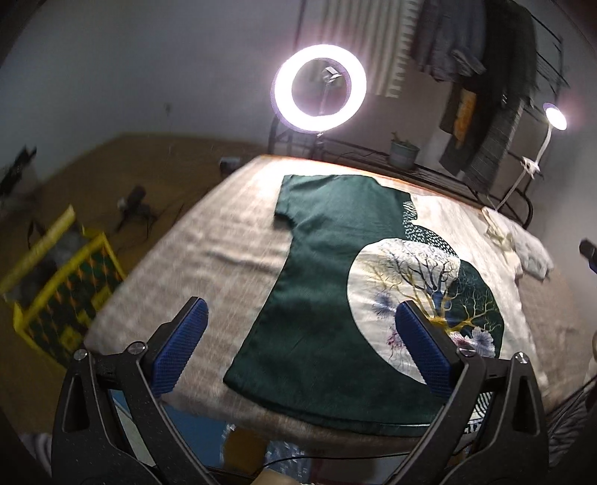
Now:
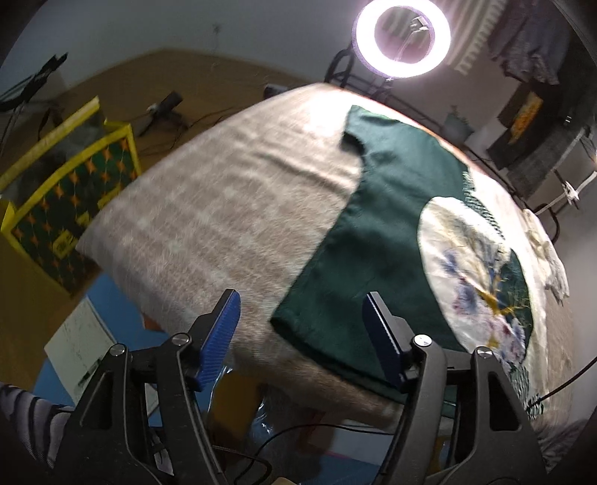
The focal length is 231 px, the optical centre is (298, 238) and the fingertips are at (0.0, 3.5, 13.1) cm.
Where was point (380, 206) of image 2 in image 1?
[307, 275]
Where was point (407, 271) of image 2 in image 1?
[336, 325]
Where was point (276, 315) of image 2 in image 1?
[225, 378]
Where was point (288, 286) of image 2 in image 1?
[234, 356]
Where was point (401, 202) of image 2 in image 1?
[328, 264]
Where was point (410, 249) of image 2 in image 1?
[338, 305]
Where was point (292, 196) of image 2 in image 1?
[233, 285]
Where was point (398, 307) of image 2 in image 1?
[328, 357]
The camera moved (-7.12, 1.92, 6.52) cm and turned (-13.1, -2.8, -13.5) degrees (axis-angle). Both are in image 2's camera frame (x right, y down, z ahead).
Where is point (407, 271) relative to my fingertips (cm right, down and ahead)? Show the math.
Match in image 1: (336, 325)
Lens distortion: too large to triangulate
Depth by eye ~ 21.2 cm
Right of the camera ~ 11.0 cm
Down from the camera ~ 3.4 cm
Offset = (right, down, depth) - fingertips = (11.0, 3.4, 21.2) - (0.0, 3.5, 13.1) = (11.0, -0.1, 8.1) cm
Between the fingers? no
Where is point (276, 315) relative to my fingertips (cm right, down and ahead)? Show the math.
Match in image 1: (225, 378)
Lens distortion: too large to triangulate
Depth by eye ~ 16.3 cm
Right of the camera ~ -1.6 cm
Down from the camera ~ 5.7 cm
Offset = (right, down, depth) - fingertips = (-1.6, 5.7, 16.3) - (0.0, 3.5, 13.1) = (-1.6, 2.2, 3.2) cm
Between the fingers? no
